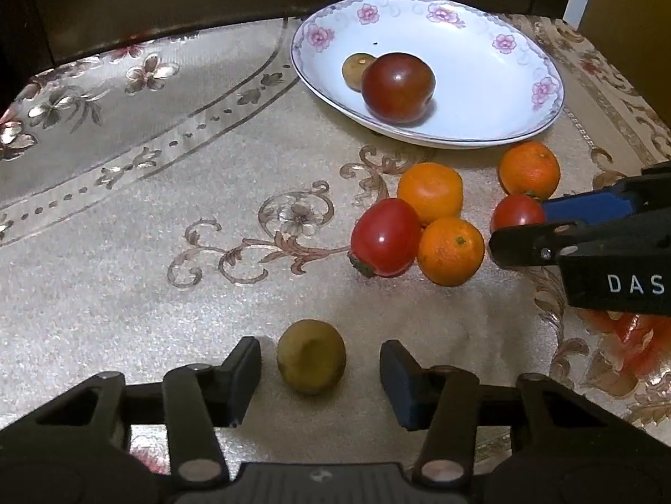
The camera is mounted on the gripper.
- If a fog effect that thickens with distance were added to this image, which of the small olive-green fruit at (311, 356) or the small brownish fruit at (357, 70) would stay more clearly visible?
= the small olive-green fruit
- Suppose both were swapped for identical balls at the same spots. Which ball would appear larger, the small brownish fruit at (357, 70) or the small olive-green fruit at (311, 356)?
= the small olive-green fruit
